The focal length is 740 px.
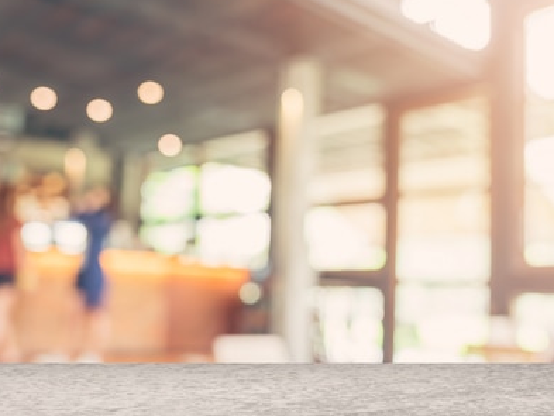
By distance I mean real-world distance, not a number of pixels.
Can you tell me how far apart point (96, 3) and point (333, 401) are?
5619mm

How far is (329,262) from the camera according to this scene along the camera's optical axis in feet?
28.4

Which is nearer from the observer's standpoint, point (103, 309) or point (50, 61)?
point (103, 309)

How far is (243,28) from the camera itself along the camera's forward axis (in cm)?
662

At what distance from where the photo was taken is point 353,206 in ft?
28.2

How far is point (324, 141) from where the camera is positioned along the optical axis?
391 inches

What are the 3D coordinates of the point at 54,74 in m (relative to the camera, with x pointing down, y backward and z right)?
(-1.49, -8.11, -2.48)

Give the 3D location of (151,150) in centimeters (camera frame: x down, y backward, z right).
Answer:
(-92, -1166, -199)

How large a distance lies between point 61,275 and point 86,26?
2378 millimetres

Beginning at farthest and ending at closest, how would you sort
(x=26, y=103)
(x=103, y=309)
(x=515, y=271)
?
(x=26, y=103) → (x=515, y=271) → (x=103, y=309)

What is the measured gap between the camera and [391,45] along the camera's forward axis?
22.6 ft

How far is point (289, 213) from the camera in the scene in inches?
281

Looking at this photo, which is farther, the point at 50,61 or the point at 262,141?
the point at 262,141

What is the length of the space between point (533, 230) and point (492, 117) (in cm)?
118

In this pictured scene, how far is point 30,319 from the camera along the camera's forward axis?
269 inches

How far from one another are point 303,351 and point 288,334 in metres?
0.29

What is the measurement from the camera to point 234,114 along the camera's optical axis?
31.0ft

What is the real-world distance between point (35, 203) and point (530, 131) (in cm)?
641

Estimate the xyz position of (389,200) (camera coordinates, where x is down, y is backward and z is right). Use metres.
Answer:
(-0.07, -8.12, 1.21)

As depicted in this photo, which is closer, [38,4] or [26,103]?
[38,4]

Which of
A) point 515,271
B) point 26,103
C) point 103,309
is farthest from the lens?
point 26,103

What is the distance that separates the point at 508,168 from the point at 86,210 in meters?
4.06

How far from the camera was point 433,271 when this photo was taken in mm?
7760
